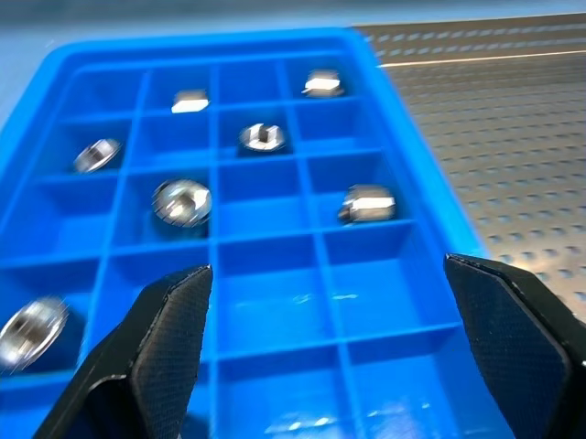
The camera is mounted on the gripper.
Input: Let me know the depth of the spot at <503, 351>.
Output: 7.6 centimetres
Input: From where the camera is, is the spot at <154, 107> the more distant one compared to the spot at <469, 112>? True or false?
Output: false
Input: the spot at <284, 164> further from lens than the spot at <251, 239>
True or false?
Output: true
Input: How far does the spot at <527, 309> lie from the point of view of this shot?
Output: 7.0 centimetres
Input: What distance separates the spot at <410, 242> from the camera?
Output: 18.7 centimetres
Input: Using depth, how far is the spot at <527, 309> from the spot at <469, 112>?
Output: 32.5 centimetres
